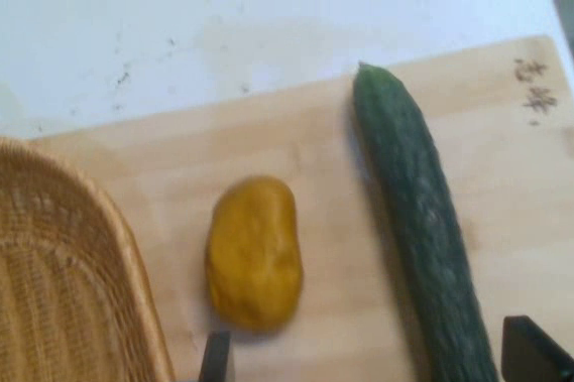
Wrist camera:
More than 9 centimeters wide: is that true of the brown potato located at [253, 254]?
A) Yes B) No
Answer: B)
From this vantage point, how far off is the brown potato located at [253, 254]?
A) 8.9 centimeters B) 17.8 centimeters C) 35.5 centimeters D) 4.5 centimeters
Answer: C)
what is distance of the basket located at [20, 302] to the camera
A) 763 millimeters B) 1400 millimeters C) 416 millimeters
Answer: C)
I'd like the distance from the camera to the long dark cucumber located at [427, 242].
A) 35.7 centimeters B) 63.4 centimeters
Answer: A)
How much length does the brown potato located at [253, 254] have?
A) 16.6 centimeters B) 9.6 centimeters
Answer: B)
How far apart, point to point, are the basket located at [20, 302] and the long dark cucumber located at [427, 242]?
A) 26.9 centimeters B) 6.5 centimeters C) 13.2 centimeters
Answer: A)
